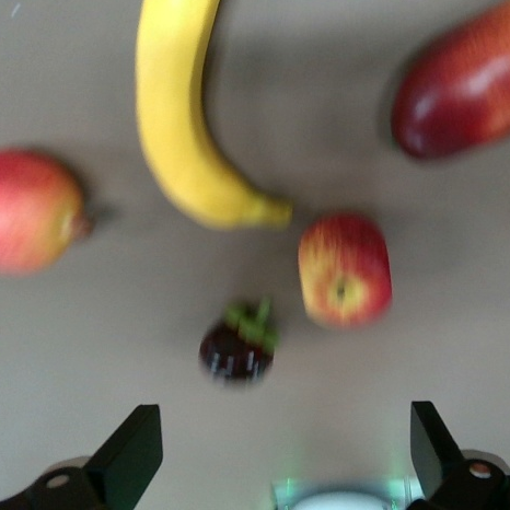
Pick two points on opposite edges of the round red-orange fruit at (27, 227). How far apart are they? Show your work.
Actual size ≈ 8.0 cm
Opposite edges: (27, 150), (27, 273)
Apparent size = 273 − 150 = 123 px
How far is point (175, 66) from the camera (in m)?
0.228
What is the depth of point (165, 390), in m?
0.434
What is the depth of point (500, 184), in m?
0.304
